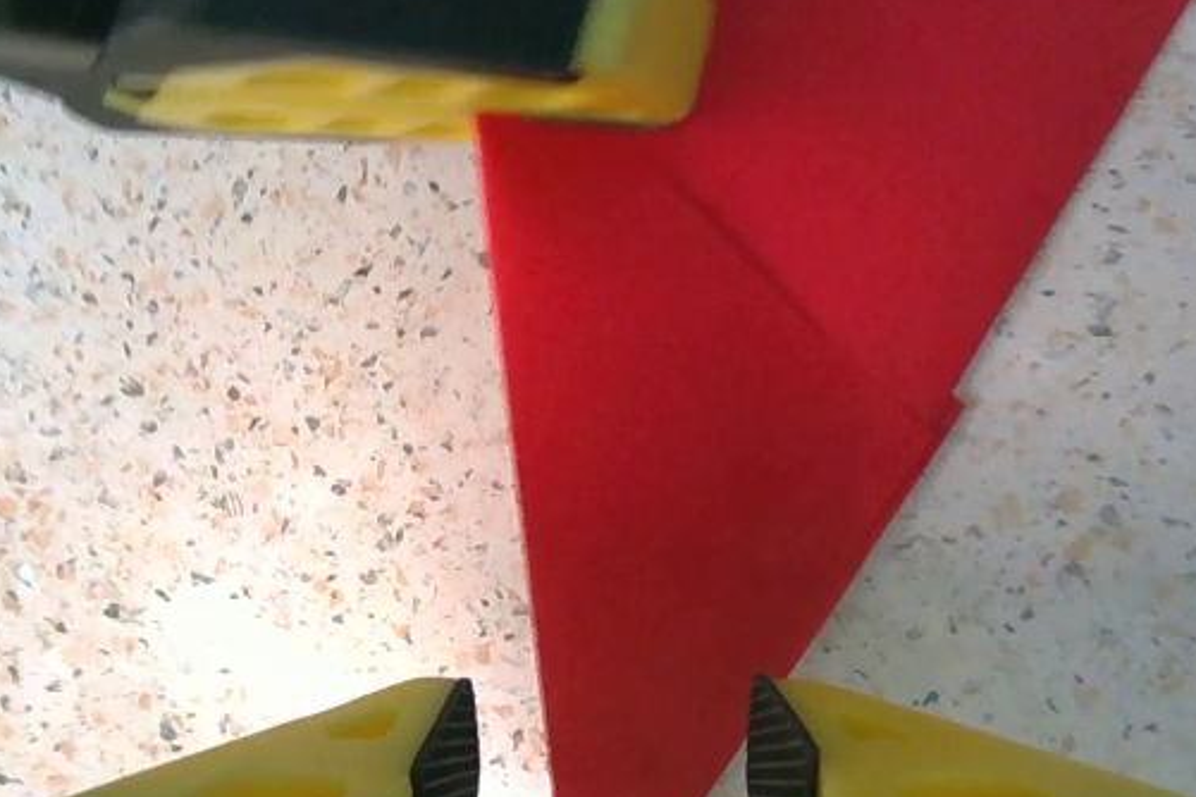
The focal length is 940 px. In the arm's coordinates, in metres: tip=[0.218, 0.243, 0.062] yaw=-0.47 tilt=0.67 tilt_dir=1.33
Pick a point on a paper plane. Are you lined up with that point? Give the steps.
Paper plane: at (788, 277)
Going straight down, the gripper lands at: (662, 679)
Offset right in the image ≈ 0.020 m
Offset up in the image ≈ 0.057 m
Image right, in the arm's axes = (cos(yaw), sin(yaw)) = (cos(-0.47), sin(-0.47)) = (0.892, -0.453)
Image up, in the arm's axes = (-sin(yaw), cos(yaw)) = (0.453, 0.892)
Move = offset right × image right + offset up × image up = 0.020 × (0.892, -0.453) + 0.057 × (0.453, 0.892) = (0.044, 0.042) m
Target = tip + move = (0.218, 0.243) + (0.044, 0.042) = (0.262, 0.285) m
Distance to move = √(0.044² + 0.042²) = 0.061 m
Lined up (within 0.02 m)? 0.061 ≥ 0.02, so no
